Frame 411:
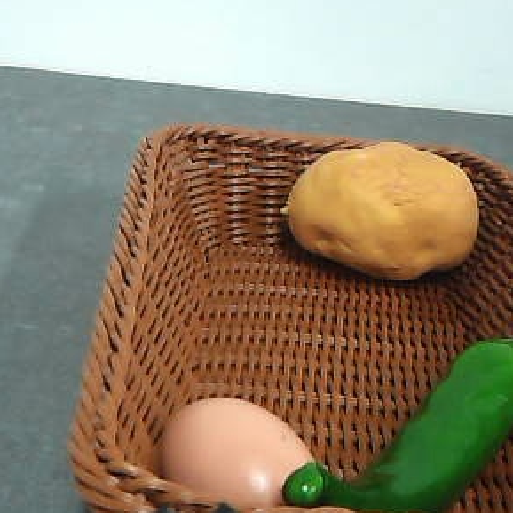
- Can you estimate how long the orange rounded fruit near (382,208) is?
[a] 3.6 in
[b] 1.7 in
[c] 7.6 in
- a
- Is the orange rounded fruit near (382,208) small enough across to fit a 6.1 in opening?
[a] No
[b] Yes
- b
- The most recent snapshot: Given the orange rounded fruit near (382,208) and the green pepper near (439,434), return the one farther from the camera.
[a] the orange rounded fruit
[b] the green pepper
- a
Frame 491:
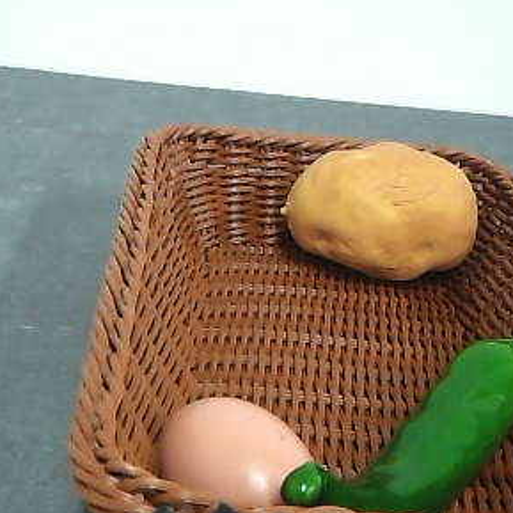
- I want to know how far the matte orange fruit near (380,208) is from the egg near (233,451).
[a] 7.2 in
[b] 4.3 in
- a
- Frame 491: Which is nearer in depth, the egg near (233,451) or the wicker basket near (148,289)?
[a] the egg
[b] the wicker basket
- a
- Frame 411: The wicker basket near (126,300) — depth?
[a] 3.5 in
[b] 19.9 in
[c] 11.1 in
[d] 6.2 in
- c
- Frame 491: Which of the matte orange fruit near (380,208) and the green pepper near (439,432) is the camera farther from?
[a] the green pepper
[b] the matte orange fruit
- b
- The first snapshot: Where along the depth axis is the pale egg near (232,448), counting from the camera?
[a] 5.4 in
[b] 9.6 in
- b
